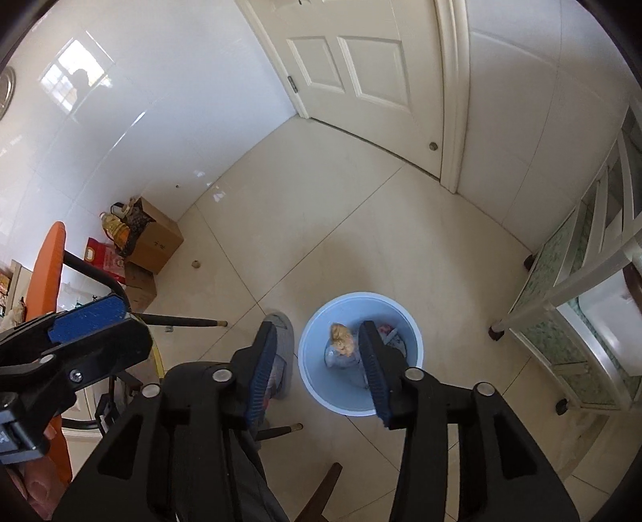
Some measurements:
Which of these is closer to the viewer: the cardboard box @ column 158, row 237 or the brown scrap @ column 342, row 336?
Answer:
the brown scrap
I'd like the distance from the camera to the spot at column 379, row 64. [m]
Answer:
0.585 m
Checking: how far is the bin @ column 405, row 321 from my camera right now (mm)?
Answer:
528 mm
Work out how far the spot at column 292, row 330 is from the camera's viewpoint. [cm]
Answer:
82.3 cm
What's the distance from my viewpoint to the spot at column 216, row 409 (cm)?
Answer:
6.0 cm
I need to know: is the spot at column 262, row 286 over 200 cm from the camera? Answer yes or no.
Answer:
no
